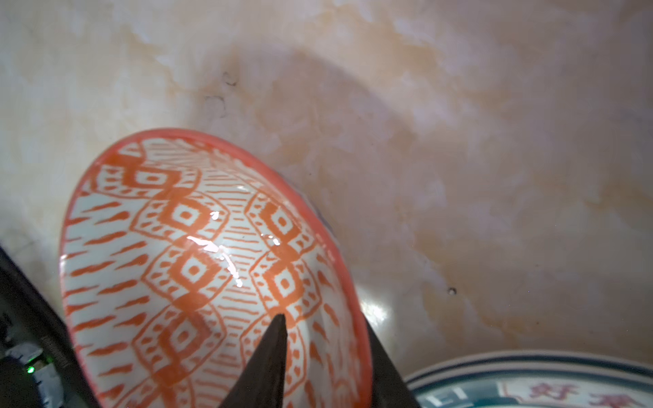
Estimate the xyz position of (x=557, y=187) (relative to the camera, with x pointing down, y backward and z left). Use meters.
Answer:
(-0.003, -0.086, -0.089)

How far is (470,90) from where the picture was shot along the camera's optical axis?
9.0 cm

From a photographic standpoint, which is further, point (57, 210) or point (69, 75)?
point (57, 210)

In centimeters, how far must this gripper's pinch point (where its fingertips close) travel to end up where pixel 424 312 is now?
5.1

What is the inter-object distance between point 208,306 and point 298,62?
12.1 cm

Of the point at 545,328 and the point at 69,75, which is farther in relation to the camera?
the point at 69,75

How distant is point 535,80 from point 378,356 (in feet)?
0.347

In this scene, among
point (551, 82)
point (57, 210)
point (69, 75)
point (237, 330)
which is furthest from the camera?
point (57, 210)

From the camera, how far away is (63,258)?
9.1cm

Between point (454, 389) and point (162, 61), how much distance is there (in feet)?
0.675

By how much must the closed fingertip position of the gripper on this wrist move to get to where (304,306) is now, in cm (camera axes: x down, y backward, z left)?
(-0.3, -1.1, 0.6)

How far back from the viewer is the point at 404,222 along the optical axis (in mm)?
103

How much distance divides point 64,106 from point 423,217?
0.796ft

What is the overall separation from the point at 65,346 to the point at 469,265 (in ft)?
0.988

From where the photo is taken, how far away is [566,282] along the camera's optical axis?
8.8cm

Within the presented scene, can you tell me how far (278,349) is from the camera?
75 mm

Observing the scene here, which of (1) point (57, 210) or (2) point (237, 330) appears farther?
(1) point (57, 210)

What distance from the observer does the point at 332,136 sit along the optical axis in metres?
0.108

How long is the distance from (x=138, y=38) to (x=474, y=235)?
0.204m

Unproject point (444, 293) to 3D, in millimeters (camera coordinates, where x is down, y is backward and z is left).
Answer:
(41, -102, -56)

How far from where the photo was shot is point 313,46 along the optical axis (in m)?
0.106

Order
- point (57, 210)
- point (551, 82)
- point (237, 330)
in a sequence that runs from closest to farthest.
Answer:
point (551, 82) < point (237, 330) < point (57, 210)

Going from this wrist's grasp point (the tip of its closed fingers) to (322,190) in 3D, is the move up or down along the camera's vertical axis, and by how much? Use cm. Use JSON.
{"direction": "up", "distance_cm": 5.3}

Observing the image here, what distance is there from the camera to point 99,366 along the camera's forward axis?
94 mm

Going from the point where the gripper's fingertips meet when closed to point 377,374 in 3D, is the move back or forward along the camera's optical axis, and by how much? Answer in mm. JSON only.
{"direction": "back", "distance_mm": 32}

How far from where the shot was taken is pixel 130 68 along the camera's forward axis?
0.458 feet

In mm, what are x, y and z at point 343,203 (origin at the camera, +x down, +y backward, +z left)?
(3, -111, -12)
